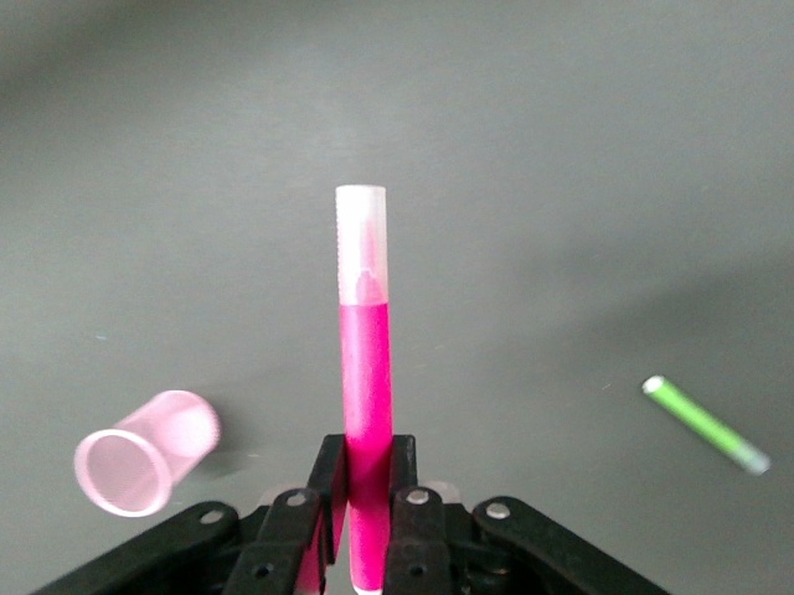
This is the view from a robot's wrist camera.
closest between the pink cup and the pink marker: The pink marker
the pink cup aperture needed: 8.1 cm
